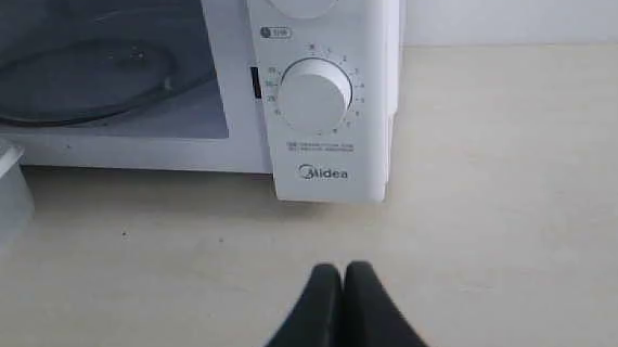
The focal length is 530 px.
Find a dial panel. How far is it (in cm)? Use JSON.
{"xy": [313, 94], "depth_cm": 33.2}
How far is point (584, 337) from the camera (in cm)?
31.7
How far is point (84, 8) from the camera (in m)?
0.55
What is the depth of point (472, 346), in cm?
31.6
